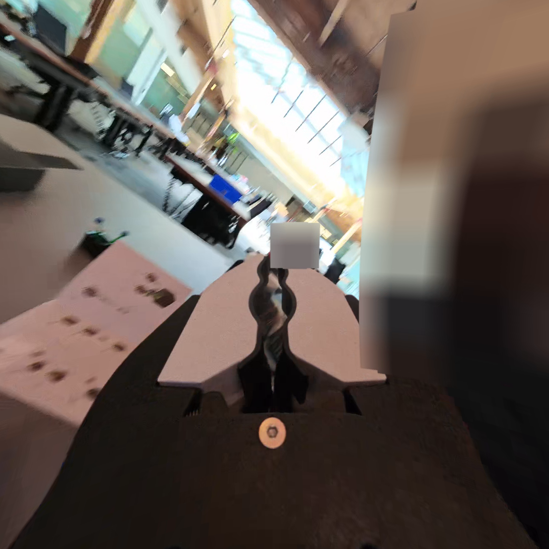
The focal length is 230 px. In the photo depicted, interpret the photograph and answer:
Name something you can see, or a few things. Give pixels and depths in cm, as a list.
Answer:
- instruction booklet (89, 326): 27.1 cm

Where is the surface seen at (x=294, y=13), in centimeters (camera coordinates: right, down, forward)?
(28.8, -368.6, 324.7)

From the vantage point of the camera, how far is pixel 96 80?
7.480ft

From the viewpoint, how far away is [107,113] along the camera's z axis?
12.792 feet

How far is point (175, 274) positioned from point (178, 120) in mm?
5844

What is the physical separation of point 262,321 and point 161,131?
474.1 cm

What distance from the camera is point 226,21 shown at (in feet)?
15.436

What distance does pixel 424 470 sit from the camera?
44mm

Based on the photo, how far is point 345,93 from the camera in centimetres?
361.3

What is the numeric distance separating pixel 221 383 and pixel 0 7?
10.414ft

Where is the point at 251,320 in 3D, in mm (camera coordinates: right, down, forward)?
(-8, 16, 83)

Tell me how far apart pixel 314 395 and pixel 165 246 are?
1.998 feet

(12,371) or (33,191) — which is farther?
(33,191)

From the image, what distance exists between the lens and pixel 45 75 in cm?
242.1

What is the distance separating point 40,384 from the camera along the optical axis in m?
0.199

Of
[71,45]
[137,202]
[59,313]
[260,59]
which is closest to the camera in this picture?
[59,313]

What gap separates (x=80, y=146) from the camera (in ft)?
9.261
